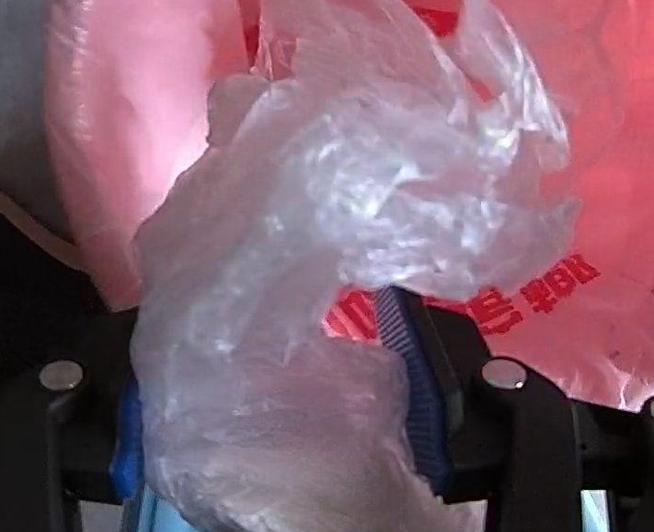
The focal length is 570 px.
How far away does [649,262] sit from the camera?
0.684 ft

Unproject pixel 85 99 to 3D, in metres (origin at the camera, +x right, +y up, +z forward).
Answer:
(-0.063, 0.041, 0.135)

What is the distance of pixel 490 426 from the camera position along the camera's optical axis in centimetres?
7.7

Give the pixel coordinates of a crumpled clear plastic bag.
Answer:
[344, 200]

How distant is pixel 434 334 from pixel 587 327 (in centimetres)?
14.7

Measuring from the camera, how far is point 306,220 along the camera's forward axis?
6.1 centimetres

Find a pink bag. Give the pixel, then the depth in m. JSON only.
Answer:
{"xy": [139, 14], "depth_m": 0.154}

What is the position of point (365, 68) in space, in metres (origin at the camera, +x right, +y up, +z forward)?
(0.005, 0.026, 0.073)

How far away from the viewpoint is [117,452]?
2.69 inches

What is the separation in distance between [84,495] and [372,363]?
0.048 m

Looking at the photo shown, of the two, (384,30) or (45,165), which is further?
(45,165)

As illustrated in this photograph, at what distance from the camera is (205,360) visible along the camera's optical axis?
0.069 metres

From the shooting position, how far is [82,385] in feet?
0.245

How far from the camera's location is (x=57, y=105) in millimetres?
131

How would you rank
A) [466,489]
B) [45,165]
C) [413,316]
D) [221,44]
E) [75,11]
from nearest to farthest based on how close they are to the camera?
[466,489]
[413,316]
[75,11]
[221,44]
[45,165]

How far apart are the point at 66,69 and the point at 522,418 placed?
0.129 meters

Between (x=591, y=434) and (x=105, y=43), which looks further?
(x=105, y=43)

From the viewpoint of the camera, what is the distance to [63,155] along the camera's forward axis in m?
0.134

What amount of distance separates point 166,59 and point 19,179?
28.0cm
